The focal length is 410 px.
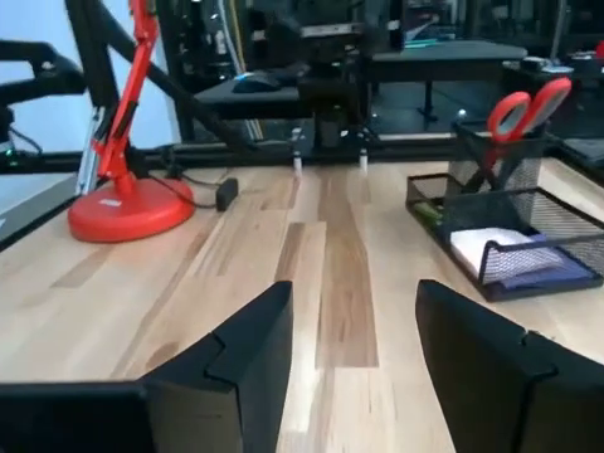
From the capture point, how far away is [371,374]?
266 mm

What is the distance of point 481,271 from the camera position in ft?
1.077

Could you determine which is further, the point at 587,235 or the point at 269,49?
the point at 269,49

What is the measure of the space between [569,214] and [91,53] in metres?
0.670

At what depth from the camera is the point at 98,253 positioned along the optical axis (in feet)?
1.462

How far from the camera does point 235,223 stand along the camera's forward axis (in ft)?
1.620

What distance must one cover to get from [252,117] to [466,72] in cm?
50.8

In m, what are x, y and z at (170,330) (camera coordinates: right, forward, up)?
(-0.101, 0.322, -0.080)

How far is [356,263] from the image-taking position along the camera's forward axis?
1.286 feet

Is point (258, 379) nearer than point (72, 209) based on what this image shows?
Yes

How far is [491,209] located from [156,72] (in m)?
0.518

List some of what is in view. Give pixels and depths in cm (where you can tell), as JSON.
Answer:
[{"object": "organizer", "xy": [525, 240]}, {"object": "scissors", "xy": [525, 112], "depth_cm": 34.8}]

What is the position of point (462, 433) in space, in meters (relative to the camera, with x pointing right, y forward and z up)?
(0.032, 0.079, -0.041)

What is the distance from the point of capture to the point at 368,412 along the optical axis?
0.240m

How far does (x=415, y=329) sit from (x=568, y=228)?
191mm

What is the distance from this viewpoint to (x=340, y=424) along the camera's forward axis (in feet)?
0.767

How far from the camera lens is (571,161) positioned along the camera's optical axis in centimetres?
59.2

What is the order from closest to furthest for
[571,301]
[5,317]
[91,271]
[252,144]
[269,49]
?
[571,301]
[5,317]
[91,271]
[269,49]
[252,144]
